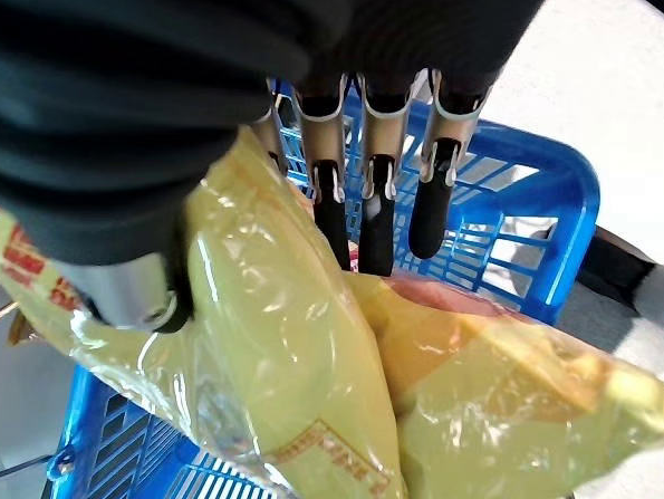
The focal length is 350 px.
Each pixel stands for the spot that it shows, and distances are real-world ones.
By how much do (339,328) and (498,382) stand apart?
47 mm

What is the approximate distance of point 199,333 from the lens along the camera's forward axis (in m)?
0.079

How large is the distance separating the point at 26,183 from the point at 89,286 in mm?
22

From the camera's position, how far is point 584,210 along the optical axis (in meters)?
0.206

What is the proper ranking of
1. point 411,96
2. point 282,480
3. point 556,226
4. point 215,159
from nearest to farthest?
point 215,159 → point 282,480 → point 411,96 → point 556,226

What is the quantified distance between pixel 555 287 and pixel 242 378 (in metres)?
0.206

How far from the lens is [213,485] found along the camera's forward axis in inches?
15.89

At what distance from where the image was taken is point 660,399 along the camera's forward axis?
8.7cm

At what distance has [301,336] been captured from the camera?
0.075 meters

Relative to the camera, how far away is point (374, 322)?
103mm

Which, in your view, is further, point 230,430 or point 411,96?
point 411,96

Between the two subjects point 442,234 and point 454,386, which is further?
point 442,234

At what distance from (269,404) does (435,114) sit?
4.07 inches

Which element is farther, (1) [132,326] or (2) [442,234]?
(2) [442,234]

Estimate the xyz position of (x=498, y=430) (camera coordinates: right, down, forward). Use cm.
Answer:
(4.2, 4.6, 8.9)

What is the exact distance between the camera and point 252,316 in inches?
2.84

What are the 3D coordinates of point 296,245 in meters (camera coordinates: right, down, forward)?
(-0.008, -0.001, 0.075)

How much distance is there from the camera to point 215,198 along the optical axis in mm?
70

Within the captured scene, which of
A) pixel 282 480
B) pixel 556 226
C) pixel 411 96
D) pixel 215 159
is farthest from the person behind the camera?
pixel 556 226

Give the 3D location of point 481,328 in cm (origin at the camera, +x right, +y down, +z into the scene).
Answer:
(4.1, 2.2, 9.6)

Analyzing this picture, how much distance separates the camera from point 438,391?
9.1 centimetres

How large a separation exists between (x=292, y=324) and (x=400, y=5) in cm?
6.0

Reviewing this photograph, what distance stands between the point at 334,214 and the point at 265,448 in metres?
0.091
